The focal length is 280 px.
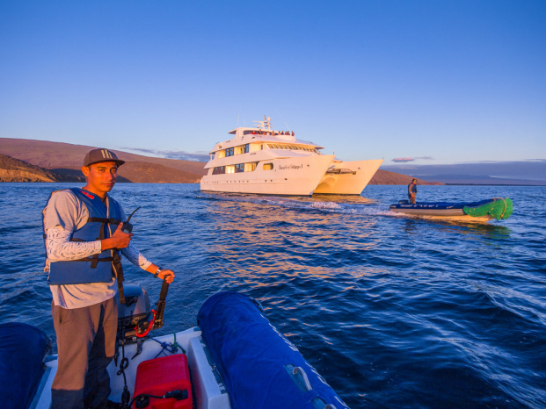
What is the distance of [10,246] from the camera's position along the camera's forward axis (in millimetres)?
8529

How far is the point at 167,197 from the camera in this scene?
103 ft

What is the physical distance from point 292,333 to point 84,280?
2847 millimetres

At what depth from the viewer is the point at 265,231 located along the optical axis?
11466mm

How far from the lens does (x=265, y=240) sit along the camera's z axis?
9.79 m

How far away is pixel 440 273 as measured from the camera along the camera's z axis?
656cm

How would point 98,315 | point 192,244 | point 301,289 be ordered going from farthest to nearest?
point 192,244, point 301,289, point 98,315

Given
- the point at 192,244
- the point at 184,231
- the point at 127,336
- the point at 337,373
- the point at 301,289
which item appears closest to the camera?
the point at 127,336

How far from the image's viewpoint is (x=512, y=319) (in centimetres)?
431

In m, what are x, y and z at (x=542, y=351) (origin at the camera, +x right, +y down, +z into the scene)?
(3.33, 1.82, 3.55)

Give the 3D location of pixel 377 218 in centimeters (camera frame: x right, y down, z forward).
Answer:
(557, 77, 1522)

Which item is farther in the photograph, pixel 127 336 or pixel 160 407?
pixel 127 336

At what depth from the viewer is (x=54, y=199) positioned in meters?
1.68

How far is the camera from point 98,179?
1.93 m

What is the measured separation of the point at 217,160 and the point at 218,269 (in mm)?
28413

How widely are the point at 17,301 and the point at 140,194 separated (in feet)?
117

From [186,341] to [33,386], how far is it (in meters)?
1.13

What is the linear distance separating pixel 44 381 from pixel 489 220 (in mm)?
17599

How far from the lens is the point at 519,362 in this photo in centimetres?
335

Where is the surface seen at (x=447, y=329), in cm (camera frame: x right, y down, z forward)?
(247, 177, 405)

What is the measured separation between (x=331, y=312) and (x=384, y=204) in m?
20.3

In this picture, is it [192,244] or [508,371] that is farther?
[192,244]
